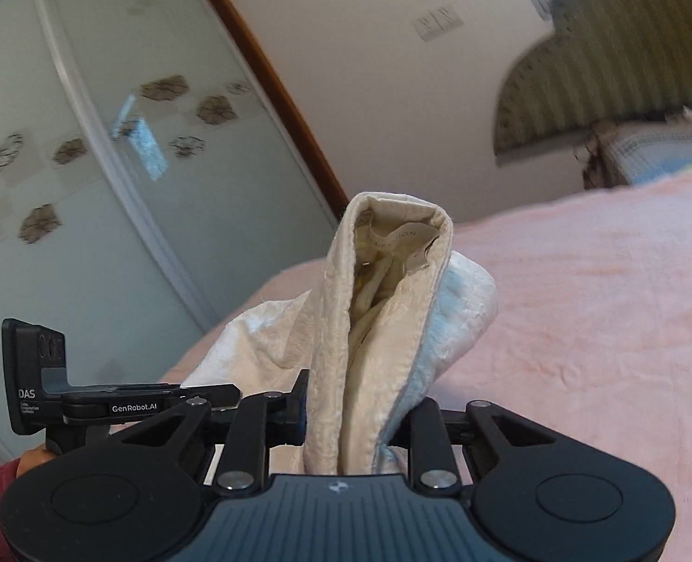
What is the depth value of point (118,511), in centimeters?
3.8 centimeters
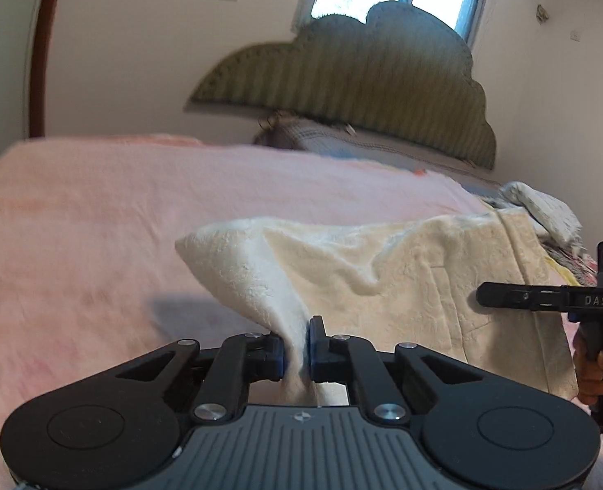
What is the depth value of point (138,227), in centimeters?
33.6 centimeters
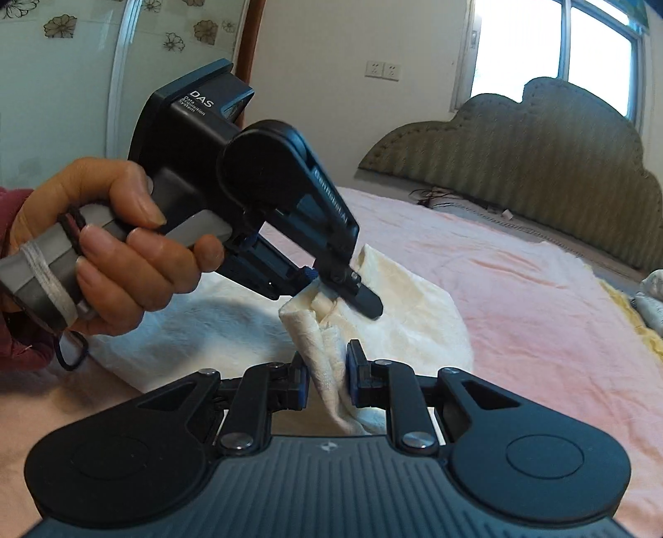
What is the depth value of point (545,126), in centimeters?
111.2 centimeters
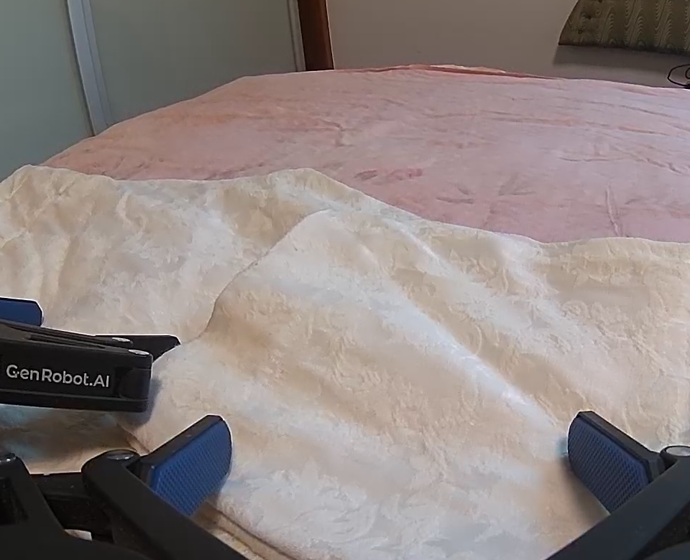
What is the depth value of point (353,517), in centimeters?
13.5 centimeters
